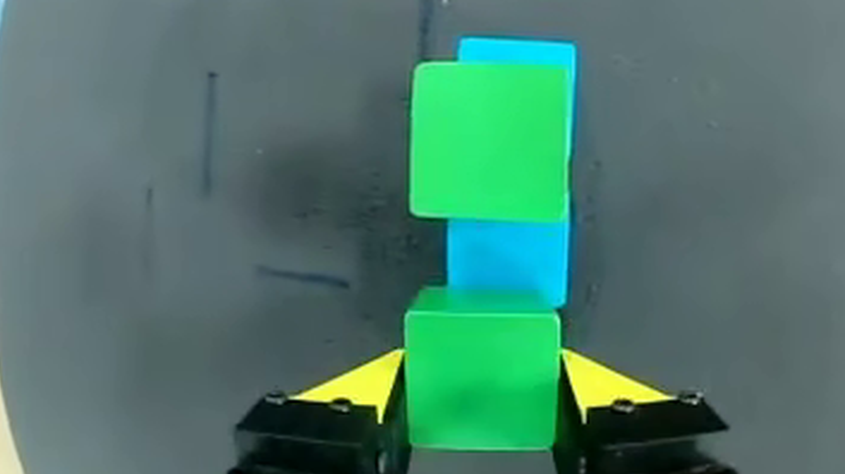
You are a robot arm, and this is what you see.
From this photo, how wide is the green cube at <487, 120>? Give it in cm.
2.9 cm.
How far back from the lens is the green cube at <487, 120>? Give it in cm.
9.3 cm.
